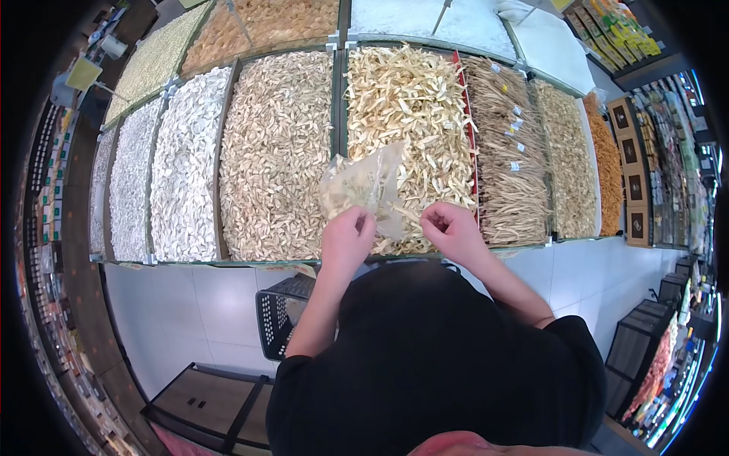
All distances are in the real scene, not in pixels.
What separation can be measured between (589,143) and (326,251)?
124.4cm

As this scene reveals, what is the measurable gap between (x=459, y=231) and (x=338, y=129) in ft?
1.76

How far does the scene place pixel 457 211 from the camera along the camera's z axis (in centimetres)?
35.0

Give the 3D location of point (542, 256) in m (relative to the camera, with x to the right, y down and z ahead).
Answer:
(1.415, 0.161, 1.610)

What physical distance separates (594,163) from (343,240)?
3.974ft

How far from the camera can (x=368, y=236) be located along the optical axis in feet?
1.27

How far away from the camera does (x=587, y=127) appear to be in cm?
67.3

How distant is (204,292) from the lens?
1359 mm

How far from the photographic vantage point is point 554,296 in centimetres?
171.4

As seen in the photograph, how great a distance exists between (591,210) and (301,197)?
1.22 metres

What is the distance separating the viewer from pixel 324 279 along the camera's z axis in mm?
382

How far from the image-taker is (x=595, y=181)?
72.9 centimetres

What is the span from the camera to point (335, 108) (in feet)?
2.22

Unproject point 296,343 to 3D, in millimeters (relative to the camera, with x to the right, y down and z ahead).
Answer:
(-150, 202, 394)

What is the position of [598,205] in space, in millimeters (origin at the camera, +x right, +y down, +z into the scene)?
(1082, -155, 738)

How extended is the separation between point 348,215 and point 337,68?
64.3cm

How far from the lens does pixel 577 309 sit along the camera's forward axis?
1742 millimetres
